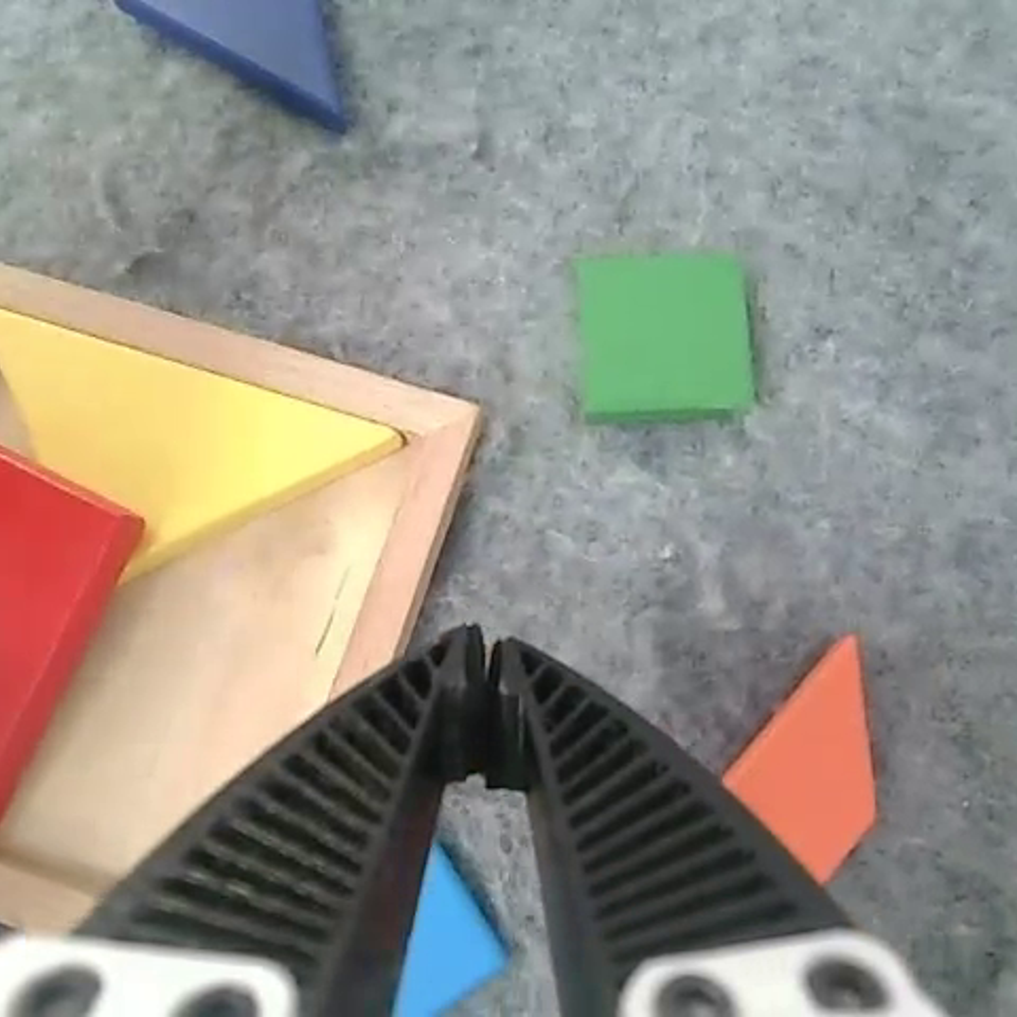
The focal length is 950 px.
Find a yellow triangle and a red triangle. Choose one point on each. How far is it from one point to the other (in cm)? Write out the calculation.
Yellow triangle: at (187, 445), depth ≈ 19.8 cm
Red triangle: at (804, 774), depth ≈ 18.2 cm
Difference in the image plane ≈ 13.8 cm
Depth difference = 19.8 - 18.2 = 1.6 cm
Total distance = √(difference in the image plane² + depth difference²) = √(13.8² + 1.6²) = 13.9 cm
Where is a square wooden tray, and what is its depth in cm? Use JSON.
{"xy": [221, 647], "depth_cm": 19.4}
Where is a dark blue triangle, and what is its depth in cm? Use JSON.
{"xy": [272, 43], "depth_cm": 22.5}
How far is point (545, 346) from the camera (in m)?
0.213
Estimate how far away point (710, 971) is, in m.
0.074
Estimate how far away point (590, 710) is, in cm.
11.2
